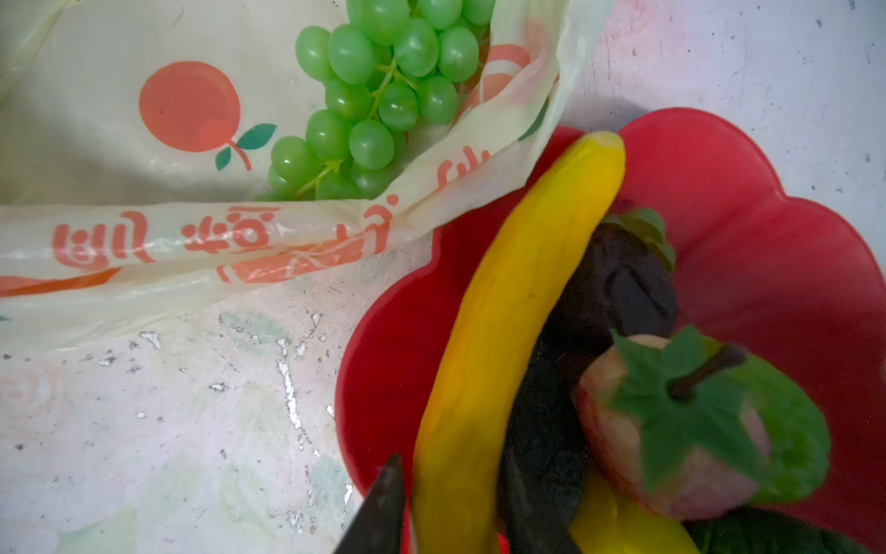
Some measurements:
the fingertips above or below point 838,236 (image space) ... below
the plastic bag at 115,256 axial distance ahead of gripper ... 3.3 centimetres
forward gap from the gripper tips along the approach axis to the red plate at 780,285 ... 8.1 centimetres
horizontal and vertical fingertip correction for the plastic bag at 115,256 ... 10.6 centimetres to the left, 5.2 centimetres up
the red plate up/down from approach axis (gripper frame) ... 1.8 centimetres up
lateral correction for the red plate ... 17.2 centimetres to the right
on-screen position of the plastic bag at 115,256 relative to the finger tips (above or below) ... above
